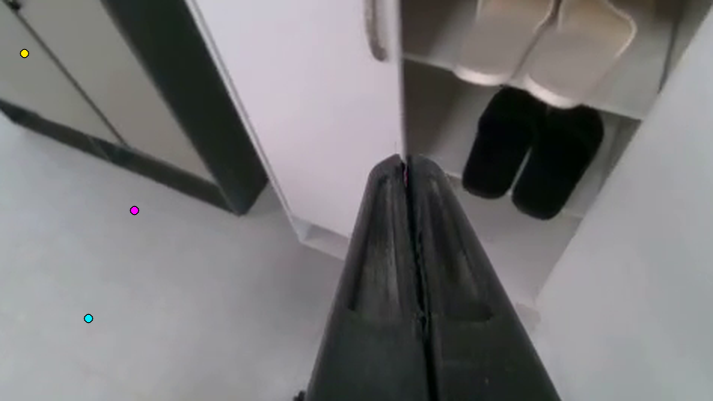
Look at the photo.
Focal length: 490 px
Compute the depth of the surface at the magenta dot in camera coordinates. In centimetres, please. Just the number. 134.0
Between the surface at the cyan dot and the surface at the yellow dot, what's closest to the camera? surface at the yellow dot
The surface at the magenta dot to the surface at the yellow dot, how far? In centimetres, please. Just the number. 45.9
